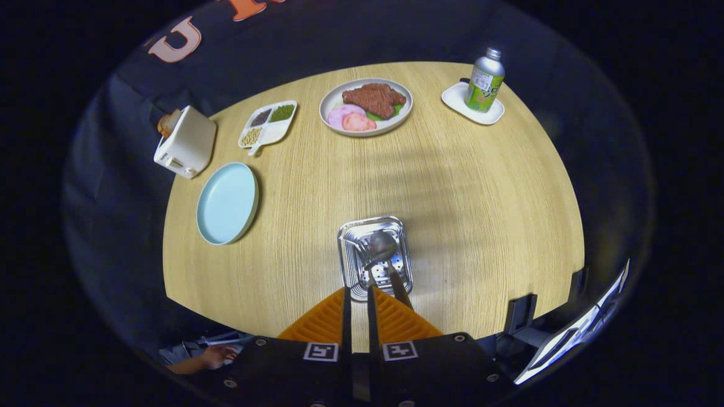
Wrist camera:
Query: What's the length of the vector from the spot at pixel (x=375, y=176) to the plate at (x=226, y=203)? Use centimetres. Round it.
Result: Straight line: 34 centimetres.
Query: Pick the farther one: the plate at (x=226, y=203) or the holder at (x=375, y=257).
Result: Looks like the plate.
Query: I wonder if the spot at pixel (x=439, y=204) is further away from the camera than the spot at pixel (x=203, y=184). Write 1 for yes and 0 for no.
Result: 0
Query: depth of the spot at pixel (x=375, y=176)
Use centimetres. Round it.
Result: 35 centimetres, roughly.
Query: If I'm looking through this camera, how far away is the spot at pixel (x=326, y=236)? Use centimetres. Round it.
Result: Looks like 33 centimetres.
Query: Camera distance of the spot at pixel (x=289, y=222)? Use centimetres. Round it.
Result: Its depth is about 35 centimetres.
Query: How far is the spot at pixel (x=257, y=172) from me, looking through this camera? Use centimetres. Round it.
Result: About 41 centimetres.
